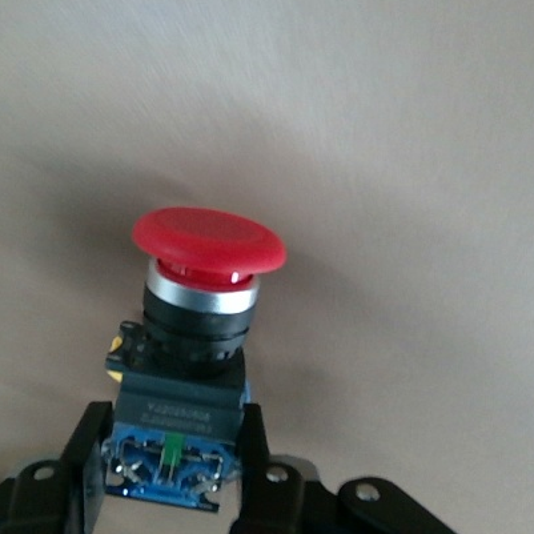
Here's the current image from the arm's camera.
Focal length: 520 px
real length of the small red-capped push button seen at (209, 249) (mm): 39
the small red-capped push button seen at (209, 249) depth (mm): 125
